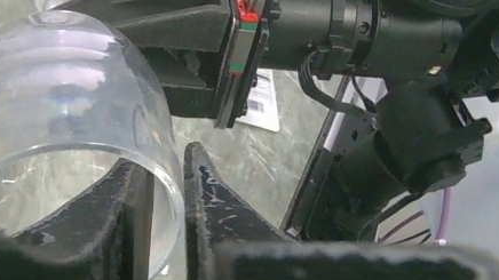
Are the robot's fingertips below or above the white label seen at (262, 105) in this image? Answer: below
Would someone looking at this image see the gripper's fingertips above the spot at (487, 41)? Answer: no
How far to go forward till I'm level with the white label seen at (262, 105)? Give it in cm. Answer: 23.5
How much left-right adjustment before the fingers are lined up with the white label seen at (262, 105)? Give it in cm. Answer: right: 7.7
